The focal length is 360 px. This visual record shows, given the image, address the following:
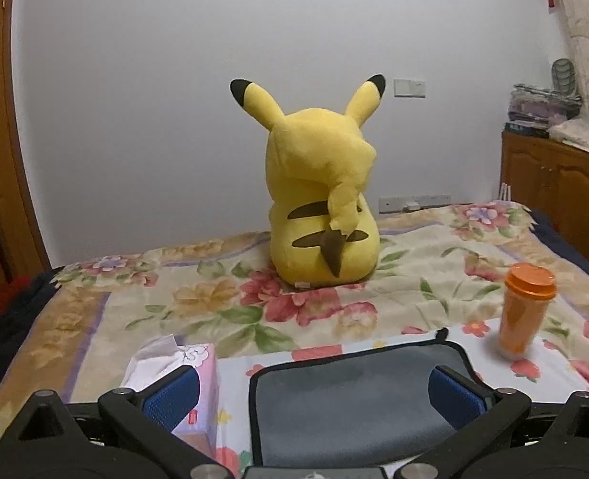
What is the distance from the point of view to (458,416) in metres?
0.102

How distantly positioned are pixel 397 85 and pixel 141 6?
1303mm

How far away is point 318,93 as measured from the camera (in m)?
1.582

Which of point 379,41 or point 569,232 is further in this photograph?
point 379,41

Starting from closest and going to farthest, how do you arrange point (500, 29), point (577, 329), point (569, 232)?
point (577, 329) < point (569, 232) < point (500, 29)

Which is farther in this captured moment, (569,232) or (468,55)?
(468,55)

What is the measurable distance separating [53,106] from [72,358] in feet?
4.847

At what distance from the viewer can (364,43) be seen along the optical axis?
150.7 centimetres

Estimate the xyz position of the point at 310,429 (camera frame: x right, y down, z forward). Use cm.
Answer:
(1.5, 21.2, 35.8)

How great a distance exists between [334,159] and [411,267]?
1.039 feet

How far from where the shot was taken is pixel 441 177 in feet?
5.912

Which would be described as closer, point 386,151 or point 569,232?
point 569,232

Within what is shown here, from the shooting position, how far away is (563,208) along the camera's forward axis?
1.334 meters

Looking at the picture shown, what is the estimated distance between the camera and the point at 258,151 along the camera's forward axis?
1641 millimetres

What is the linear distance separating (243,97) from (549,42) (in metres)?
2.017

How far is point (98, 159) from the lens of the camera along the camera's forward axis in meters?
1.532

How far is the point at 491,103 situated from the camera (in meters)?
1.654

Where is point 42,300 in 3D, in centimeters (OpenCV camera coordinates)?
(-59.5, 11.8, 67.3)

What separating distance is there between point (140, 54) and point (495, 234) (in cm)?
162.5

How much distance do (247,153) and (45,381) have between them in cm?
135.4

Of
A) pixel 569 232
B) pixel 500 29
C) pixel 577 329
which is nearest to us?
pixel 577 329

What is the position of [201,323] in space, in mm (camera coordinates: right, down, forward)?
(-179, 155, 650)

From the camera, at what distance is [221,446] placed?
1.180 ft
